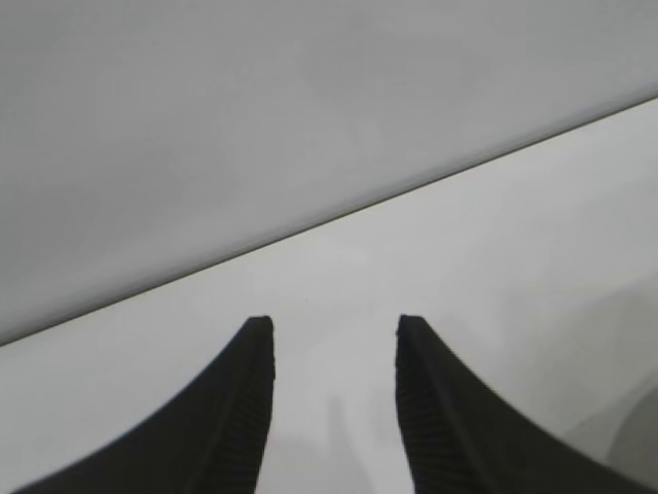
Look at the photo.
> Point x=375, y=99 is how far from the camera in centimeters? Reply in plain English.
The camera is 28.2 cm from point x=375, y=99.
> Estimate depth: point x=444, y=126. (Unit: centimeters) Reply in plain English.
The depth is 32.6 cm.
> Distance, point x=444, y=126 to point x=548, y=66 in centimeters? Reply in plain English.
I get 7.0 cm.
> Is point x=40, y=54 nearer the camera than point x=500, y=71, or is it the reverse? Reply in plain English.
Point x=40, y=54, it seems.
